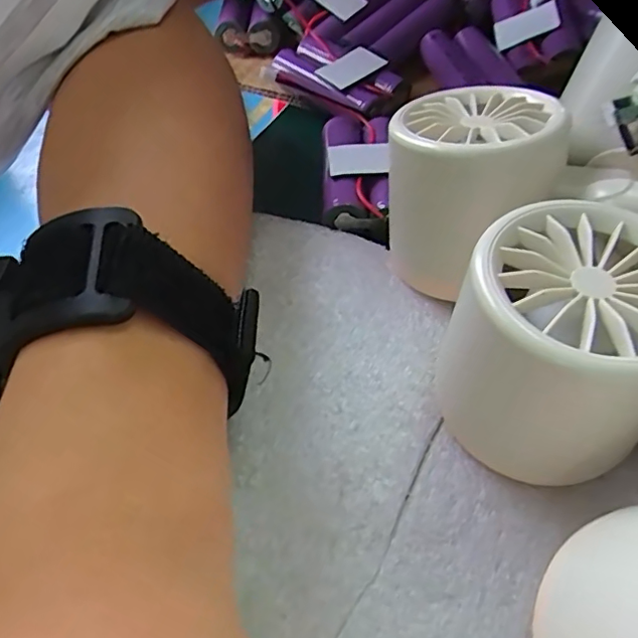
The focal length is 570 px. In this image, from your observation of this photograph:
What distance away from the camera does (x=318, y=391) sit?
17.5 centimetres

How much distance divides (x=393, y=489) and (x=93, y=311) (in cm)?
8.9

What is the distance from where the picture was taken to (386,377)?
17.7 centimetres

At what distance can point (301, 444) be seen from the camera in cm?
16.4

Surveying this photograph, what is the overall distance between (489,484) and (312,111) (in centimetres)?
20.4

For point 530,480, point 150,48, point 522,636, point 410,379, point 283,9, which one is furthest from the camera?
point 283,9

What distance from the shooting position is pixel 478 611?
5.37 inches

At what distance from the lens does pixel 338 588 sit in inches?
5.50

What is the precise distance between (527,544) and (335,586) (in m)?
0.050

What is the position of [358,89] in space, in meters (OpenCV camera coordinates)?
(0.019, -0.109, 0.272)

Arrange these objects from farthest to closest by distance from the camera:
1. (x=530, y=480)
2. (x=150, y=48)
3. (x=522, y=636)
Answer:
(x=150, y=48), (x=530, y=480), (x=522, y=636)

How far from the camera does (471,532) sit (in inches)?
5.78

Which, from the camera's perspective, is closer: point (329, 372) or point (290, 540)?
point (290, 540)

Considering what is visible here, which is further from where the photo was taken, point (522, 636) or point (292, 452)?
point (292, 452)

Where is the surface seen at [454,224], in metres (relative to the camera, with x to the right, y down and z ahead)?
(0.046, -0.032, 0.194)

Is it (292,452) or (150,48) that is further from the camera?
(150,48)

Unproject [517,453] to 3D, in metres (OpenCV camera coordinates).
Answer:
(0.052, 0.035, 0.151)

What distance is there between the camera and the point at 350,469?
0.517 feet

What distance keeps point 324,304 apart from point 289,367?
2.7cm

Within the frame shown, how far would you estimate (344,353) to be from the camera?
18.4 cm

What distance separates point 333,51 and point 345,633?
26.0 centimetres

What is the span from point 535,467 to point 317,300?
0.284ft

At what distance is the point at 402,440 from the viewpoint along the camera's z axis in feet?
0.533
